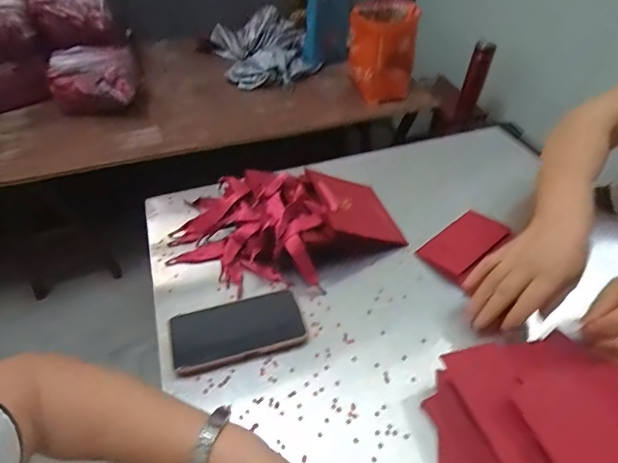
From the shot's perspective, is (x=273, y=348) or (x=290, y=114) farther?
(x=290, y=114)

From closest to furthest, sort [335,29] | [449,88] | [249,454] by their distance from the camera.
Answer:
[249,454], [449,88], [335,29]

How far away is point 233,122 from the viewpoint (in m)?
1.45

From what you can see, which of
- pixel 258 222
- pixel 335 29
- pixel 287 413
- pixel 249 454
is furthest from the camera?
pixel 335 29

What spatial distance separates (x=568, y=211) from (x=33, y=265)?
178.6 cm

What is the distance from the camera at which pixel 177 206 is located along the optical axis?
66.1 centimetres

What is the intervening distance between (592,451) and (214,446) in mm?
329

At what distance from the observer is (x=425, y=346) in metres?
0.49

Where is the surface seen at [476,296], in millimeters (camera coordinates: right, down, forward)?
(204, 79, 496)

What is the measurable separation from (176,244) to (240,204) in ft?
0.38

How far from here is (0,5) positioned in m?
1.15

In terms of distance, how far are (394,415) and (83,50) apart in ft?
4.72

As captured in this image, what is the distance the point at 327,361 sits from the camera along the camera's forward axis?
47.1 cm

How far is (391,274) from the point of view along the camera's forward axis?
22.17 inches

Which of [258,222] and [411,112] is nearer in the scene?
[258,222]

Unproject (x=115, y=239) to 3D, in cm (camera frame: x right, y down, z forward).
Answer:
(-76.0, 3.3, 153.2)

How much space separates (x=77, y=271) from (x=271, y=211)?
138.6 cm

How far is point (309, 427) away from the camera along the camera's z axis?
1.372 ft

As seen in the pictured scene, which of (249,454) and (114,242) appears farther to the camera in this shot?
(114,242)

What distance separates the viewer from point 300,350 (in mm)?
476

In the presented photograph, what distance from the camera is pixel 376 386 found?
17.74 inches

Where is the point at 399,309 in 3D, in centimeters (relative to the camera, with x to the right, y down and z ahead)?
(11.6, 10.2, 52.1)

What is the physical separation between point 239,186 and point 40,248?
131.6 centimetres
